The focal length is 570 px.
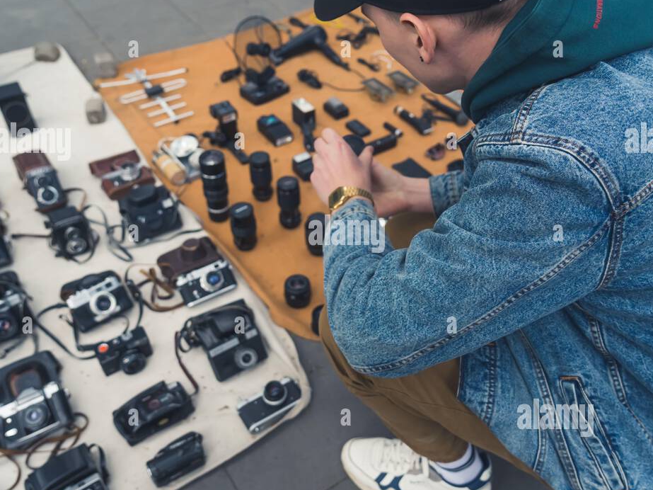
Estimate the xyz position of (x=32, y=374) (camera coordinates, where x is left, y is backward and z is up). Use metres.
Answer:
(1.04, -2.05, -0.46)

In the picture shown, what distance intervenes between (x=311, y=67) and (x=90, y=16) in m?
1.80

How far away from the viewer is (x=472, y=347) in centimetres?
114

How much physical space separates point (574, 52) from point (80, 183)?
99.7 inches

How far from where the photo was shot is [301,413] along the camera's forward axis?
82.6 inches

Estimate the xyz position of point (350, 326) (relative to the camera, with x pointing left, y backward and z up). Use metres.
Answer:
(-0.05, -1.22, -0.18)

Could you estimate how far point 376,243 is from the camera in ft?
4.50

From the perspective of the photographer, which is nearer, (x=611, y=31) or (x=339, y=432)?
(x=611, y=31)

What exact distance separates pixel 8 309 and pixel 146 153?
3.96ft

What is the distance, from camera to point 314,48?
387cm

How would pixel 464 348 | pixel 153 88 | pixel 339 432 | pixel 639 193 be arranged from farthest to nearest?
pixel 153 88 → pixel 339 432 → pixel 464 348 → pixel 639 193

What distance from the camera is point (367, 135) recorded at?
3.19 m

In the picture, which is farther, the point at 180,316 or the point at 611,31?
the point at 180,316

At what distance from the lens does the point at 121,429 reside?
1963 mm

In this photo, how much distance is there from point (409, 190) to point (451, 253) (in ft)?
2.91

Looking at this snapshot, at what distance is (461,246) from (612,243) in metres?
0.27

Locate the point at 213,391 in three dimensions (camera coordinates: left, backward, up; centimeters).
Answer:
(42, -213, -55)

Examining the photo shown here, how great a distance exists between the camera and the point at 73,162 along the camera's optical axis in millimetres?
3052

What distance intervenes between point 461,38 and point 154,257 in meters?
1.82

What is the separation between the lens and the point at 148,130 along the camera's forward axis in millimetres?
3246

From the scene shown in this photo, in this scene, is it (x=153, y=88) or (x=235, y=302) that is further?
(x=153, y=88)

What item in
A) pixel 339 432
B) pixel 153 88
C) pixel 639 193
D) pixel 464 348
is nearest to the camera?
pixel 639 193

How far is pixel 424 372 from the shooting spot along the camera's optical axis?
58.0 inches
